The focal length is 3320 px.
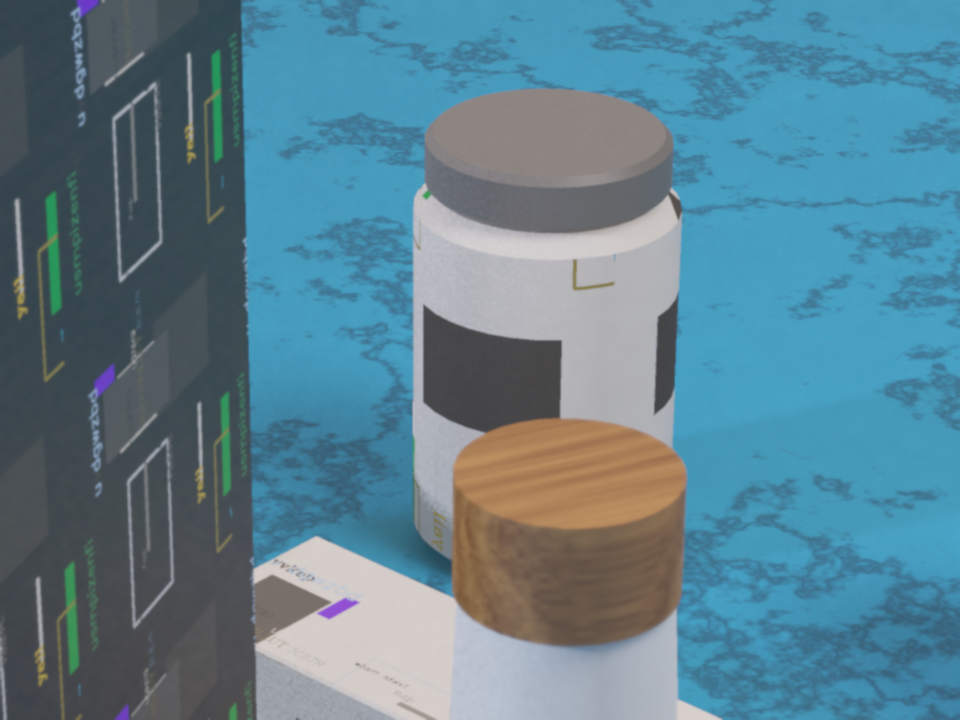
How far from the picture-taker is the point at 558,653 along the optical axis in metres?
0.42

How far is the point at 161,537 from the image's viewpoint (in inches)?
21.95

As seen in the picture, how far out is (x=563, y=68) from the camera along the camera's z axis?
1.19 m

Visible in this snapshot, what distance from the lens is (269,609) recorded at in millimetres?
768

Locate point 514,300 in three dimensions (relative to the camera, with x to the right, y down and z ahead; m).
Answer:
(0.009, -0.015, 0.818)

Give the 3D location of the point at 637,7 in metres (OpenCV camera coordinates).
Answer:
(0.059, -0.133, 1.251)

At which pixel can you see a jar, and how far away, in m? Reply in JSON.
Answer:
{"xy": [540, 277], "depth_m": 0.814}

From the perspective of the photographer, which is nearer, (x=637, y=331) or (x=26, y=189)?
(x=26, y=189)

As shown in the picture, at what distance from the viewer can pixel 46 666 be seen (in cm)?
51.9

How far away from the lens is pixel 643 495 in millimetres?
419

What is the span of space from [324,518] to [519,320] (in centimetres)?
10.2

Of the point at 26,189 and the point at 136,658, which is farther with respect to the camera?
the point at 136,658

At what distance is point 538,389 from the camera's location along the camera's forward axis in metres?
0.83

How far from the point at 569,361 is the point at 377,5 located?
45.1cm

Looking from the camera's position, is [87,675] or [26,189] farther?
[87,675]

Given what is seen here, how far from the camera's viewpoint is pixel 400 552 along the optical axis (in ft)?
2.87

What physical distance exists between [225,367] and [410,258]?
471mm

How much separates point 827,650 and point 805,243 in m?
0.25
